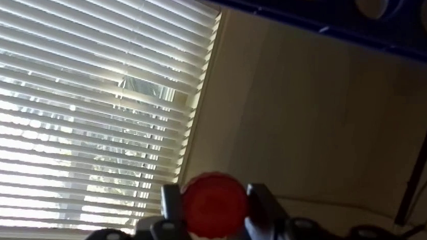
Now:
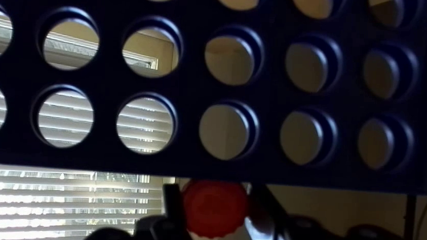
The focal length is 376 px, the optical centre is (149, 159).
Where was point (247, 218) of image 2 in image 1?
on the gripper
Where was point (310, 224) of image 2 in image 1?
on the gripper
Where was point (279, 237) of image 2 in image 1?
on the gripper
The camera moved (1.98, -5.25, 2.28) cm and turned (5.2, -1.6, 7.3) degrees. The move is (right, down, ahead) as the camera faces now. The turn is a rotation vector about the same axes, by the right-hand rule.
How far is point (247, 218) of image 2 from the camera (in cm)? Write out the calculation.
Match in image 1: it moves with the camera, so can't triangulate
Depth ≈ 16.4 cm
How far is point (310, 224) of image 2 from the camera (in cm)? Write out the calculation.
Match in image 1: it moves with the camera, so can't triangulate
Depth ≈ 12.7 cm
